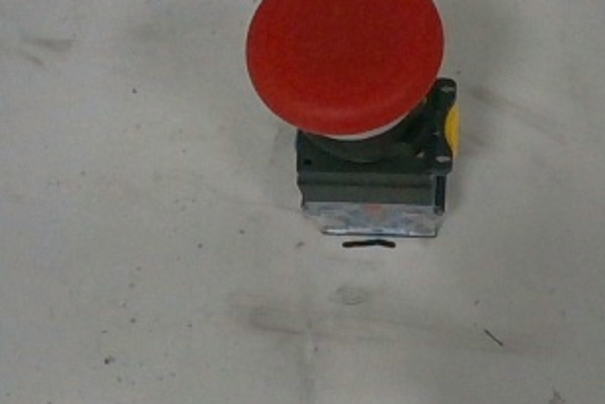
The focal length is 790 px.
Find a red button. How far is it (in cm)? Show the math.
Position in the image: (346, 44)
Edges: (248, 46), (441, 46)
Size in pixels = 441 - 248 = 193 px
Real size ≈ 3.7 cm
Depth = focal length · real size / size in pixels = 790 · 3.7 / 193 = 15.1 cm
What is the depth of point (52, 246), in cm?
22.3
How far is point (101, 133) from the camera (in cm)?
23.2
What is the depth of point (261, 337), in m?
0.211
